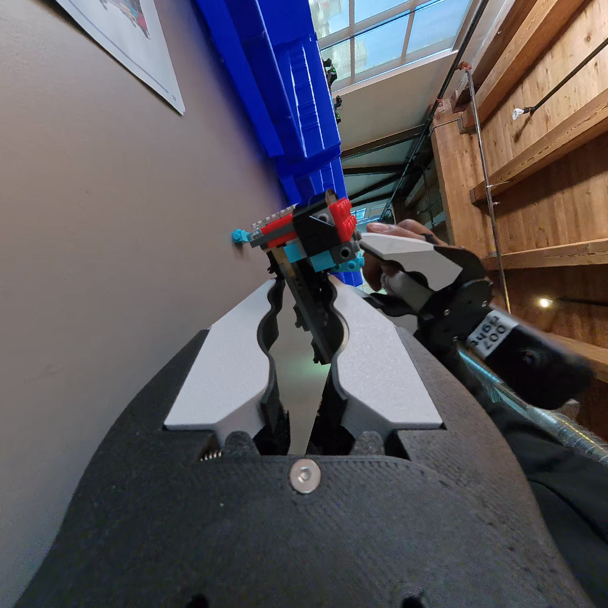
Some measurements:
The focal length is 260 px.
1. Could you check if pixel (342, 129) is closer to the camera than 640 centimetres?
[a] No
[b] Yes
b
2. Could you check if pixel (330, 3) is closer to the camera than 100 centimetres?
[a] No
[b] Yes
a
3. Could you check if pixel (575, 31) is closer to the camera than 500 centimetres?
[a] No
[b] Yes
b
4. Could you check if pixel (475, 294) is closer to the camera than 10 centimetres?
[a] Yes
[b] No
b
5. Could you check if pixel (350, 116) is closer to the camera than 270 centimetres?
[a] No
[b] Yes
a
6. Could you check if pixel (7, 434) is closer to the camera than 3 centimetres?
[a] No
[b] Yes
a
